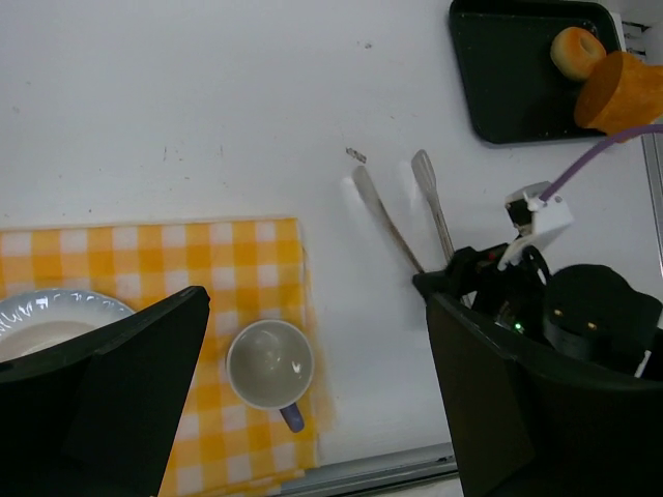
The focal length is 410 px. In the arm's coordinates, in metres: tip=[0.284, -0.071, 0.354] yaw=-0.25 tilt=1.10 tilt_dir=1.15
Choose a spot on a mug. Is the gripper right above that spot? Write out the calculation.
Mug: at (270, 361)
Spot straight below the gripper: (235, 319)
Error right in the picture: about 0.038 m
Error up in the picture: about -0.045 m
Picture right, in the arm's axes = (cos(yaw), sin(yaw)) = (cos(-0.25), sin(-0.25)) = (0.969, -0.247)
Picture up, in the arm's axes = (-sin(yaw), cos(yaw)) = (0.247, 0.969)
Move = error right * picture right + error up * picture up = 0.038 * (0.969, -0.247) + (-0.045) * (0.247, 0.969) = (0.026, -0.053) m
New position = tip + move = (0.284, -0.071) + (0.026, -0.053) = (0.310, -0.124) m
Distance to move = sqrt(0.026^2 + (-0.053)^2) = 0.059 m
Lined up (within 0.02 m)? 0.059 >= 0.02, so no
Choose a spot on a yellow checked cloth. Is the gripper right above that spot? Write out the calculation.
Yellow checked cloth: at (233, 447)
Spot straight below the gripper: (235, 319)
Error right in the picture: about 0.004 m
Error up in the picture: about -0.136 m
Picture right, in the arm's axes = (cos(yaw), sin(yaw)) = (cos(-0.25), sin(-0.25)) = (0.969, -0.247)
Picture up, in the arm's axes = (-sin(yaw), cos(yaw)) = (0.247, 0.969)
Move = error right * picture right + error up * picture up = 0.004 * (0.969, -0.247) + (-0.136) * (0.247, 0.969) = (-0.030, -0.133) m
New position = tip + move = (0.284, -0.071) + (-0.030, -0.133) = (0.254, -0.204) m
Distance to move = sqrt((-0.030)^2 + (-0.133)^2) = 0.136 m
Lined up (within 0.02 m)? 0.136 >= 0.02, so no
